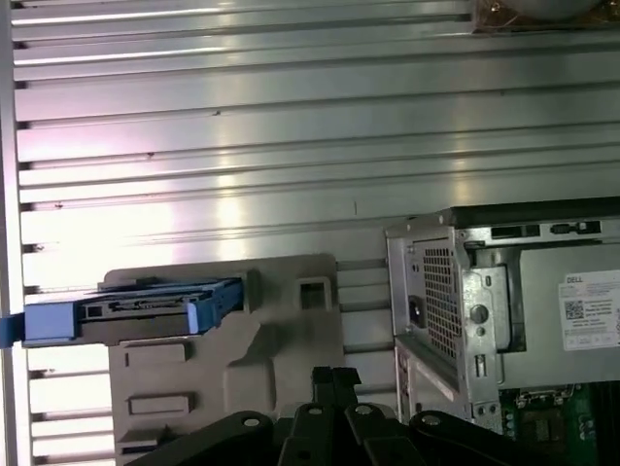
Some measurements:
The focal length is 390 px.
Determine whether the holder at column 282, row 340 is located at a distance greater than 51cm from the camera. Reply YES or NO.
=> NO
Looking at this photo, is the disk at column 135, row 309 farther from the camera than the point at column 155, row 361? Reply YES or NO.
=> NO
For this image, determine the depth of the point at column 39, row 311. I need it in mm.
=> The camera is 206mm from the point at column 39, row 311.
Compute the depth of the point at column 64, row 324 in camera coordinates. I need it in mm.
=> Its depth is about 206mm.
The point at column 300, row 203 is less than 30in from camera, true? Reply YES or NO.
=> YES
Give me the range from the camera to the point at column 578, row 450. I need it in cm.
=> Maybe 35cm.
